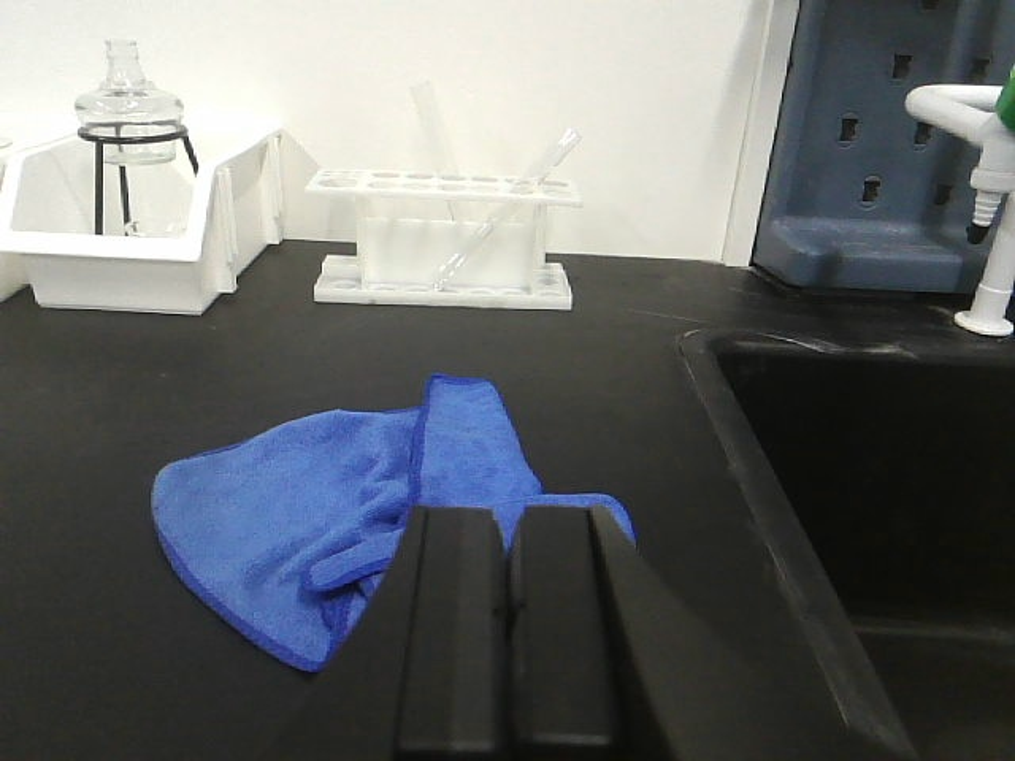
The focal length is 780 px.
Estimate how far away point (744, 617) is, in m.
0.352
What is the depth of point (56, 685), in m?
0.302
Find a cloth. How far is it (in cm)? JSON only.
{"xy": [279, 527], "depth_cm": 39.0}
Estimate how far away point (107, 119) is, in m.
0.600
